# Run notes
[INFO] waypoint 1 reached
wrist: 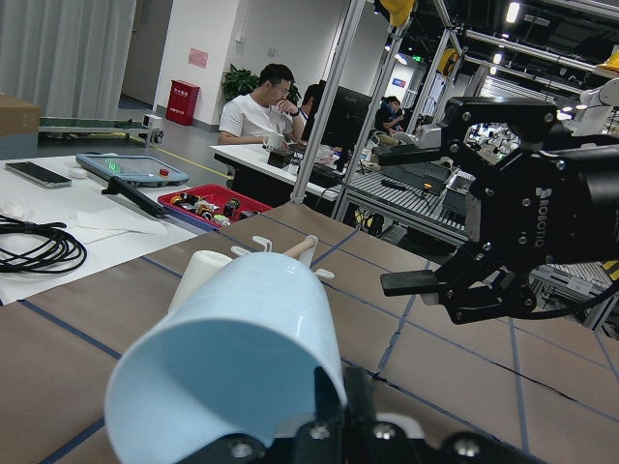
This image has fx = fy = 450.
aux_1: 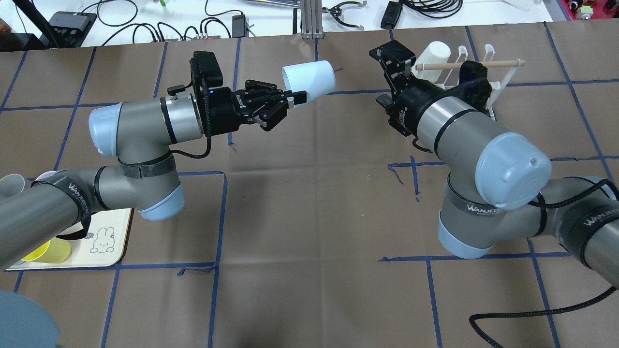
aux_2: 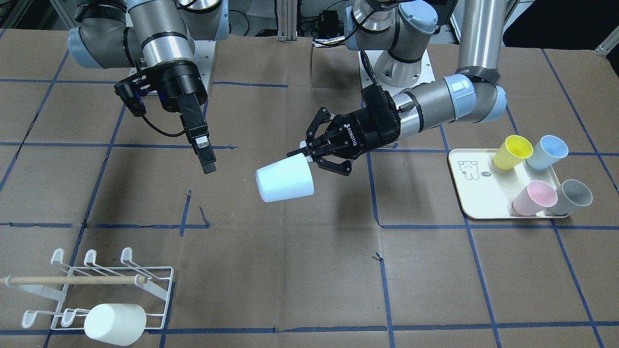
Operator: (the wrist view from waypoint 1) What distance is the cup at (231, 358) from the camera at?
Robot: That's 0.186 m.
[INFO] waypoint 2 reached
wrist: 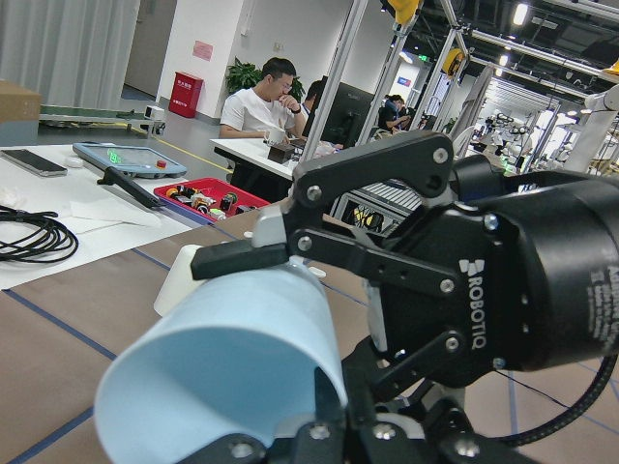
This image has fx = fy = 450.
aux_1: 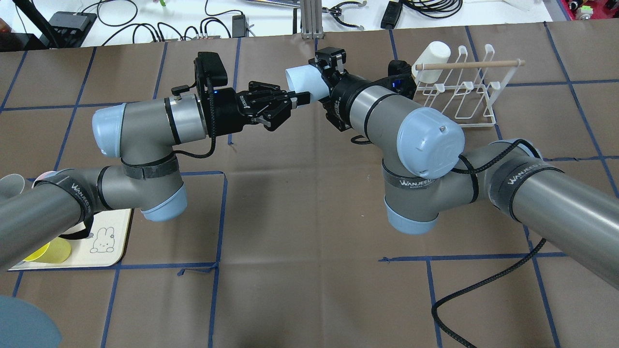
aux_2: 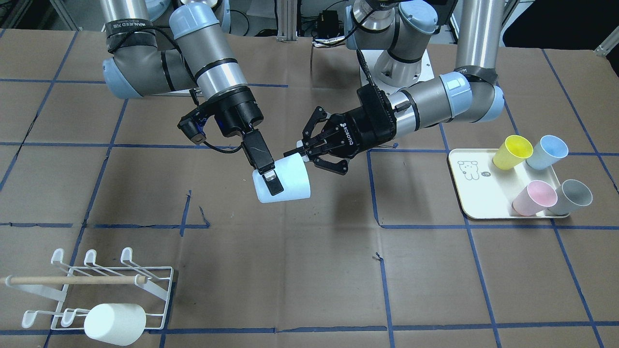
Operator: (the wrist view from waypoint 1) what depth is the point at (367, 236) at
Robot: It's roughly 1.379 m from the lens.
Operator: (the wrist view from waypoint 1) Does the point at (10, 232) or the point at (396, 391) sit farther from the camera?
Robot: My answer is the point at (10, 232).
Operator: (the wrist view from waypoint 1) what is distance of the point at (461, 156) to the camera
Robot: The point at (461, 156) sits about 0.253 m away.
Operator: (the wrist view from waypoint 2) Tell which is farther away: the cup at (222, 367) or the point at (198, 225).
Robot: I think the point at (198, 225).
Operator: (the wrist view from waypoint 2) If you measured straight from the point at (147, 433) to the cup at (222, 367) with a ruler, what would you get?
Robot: Around 0.041 m, point to point.
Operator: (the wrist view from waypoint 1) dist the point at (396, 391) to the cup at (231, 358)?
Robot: Approximately 0.570 m.
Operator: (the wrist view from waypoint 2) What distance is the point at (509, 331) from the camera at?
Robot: It's roughly 0.179 m from the lens.
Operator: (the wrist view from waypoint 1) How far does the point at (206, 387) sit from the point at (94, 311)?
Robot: It's about 0.550 m.
